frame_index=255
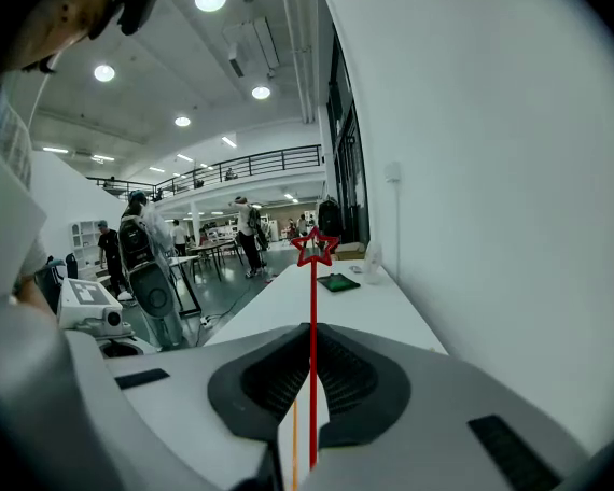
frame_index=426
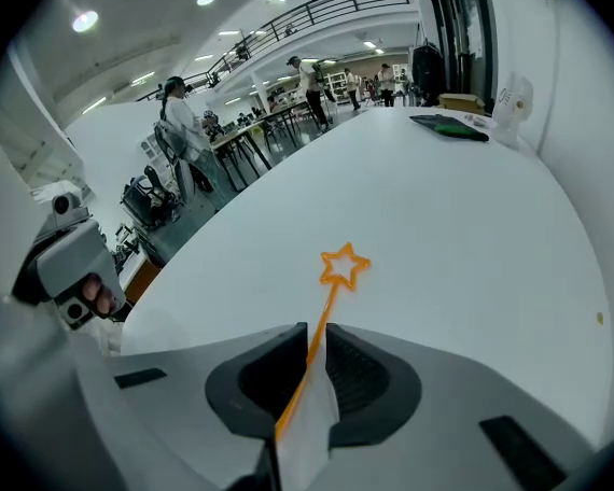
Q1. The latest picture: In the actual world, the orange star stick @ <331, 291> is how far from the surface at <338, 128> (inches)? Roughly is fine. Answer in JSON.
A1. {"estimate_in": 21}

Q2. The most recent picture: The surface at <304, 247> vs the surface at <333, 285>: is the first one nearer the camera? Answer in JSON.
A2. {"estimate": false}

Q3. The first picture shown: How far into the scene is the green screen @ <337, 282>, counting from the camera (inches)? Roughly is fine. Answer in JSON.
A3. {"estimate_in": 28}

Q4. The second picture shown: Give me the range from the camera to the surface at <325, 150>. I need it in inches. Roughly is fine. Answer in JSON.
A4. {"estimate_in": 13}

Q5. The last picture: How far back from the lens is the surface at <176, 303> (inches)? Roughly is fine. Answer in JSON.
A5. {"estimate_in": 7}

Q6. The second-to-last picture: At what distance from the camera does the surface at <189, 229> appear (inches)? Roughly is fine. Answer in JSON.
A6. {"estimate_in": 203}

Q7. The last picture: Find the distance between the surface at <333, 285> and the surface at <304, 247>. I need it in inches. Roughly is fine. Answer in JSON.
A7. {"estimate_in": 2}

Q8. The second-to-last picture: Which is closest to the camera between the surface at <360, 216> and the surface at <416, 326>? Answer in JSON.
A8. {"estimate": "surface at <416, 326>"}

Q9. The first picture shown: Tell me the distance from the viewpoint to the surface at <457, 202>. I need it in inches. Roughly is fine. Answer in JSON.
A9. {"estimate_in": 13}

